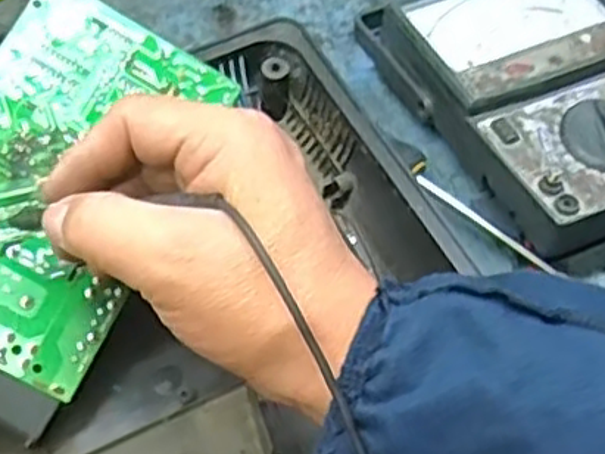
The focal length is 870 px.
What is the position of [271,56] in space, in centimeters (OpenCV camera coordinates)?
(-1.6, -8.5, 45.0)

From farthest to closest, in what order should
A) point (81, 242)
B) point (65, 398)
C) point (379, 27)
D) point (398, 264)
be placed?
point (379, 27)
point (398, 264)
point (65, 398)
point (81, 242)

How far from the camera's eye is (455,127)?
457mm

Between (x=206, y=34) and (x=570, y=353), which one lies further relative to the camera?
(x=206, y=34)

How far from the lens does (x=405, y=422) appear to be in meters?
0.265

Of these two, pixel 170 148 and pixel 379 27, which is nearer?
pixel 170 148

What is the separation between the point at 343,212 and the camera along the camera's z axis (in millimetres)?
437

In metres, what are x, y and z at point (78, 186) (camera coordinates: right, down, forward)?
(-0.083, -0.015, 0.323)

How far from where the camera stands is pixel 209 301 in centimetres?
28.1

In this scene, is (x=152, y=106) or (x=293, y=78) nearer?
(x=152, y=106)

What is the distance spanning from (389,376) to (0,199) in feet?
0.620

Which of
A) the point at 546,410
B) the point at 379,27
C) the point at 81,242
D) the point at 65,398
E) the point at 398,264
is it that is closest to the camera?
the point at 546,410

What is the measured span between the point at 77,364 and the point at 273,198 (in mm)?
125

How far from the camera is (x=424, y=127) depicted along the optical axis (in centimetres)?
48.7

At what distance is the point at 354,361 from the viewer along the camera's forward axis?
0.936ft

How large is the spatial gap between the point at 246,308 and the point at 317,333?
0.96 inches

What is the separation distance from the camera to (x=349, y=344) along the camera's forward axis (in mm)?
288

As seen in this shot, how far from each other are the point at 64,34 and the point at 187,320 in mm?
173

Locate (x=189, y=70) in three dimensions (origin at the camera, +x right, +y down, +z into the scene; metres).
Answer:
(-0.053, -0.072, 0.409)

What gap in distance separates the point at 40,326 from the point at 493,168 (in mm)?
228

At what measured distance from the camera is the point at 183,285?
11.03 inches

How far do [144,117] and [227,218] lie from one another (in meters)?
0.054

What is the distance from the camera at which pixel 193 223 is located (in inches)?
11.33
